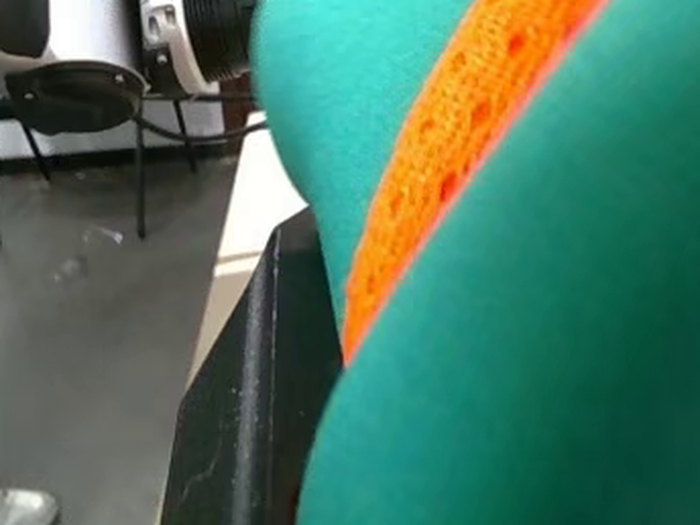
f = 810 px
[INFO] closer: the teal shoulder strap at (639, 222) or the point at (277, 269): teal shoulder strap at (639, 222)
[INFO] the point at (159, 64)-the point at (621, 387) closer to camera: point at (621, 387)
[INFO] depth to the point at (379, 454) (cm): 5.8
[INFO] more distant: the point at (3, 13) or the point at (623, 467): point at (3, 13)
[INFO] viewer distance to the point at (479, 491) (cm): 5.6
